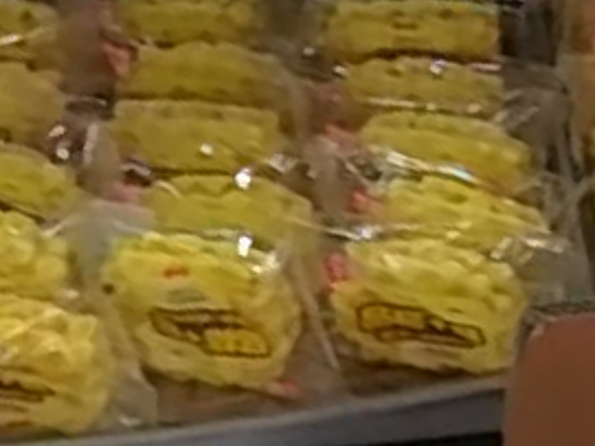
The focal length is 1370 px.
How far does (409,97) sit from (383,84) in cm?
1.2

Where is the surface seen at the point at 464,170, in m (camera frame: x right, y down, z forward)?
(0.068, -0.021, 0.554)

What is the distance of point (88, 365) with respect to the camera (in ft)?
1.805

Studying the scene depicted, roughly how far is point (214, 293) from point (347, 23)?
0.432 feet

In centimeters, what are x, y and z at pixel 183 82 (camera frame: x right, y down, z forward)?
(-4.9, -6.0, 58.7)

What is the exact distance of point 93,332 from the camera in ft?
1.786

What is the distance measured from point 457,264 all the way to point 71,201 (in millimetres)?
158

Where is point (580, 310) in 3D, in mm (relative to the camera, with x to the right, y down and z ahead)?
(100, 31, 482)

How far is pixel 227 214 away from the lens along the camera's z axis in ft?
1.839

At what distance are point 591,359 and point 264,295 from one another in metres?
0.129

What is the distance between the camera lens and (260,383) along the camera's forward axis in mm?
585

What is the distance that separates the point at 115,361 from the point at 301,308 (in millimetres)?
78

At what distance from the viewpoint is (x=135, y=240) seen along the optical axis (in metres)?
0.557

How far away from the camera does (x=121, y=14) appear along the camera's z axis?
59.2cm

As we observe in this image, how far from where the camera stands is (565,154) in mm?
561

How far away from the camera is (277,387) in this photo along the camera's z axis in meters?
0.584

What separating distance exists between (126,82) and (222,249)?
0.299 ft

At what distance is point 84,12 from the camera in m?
0.572
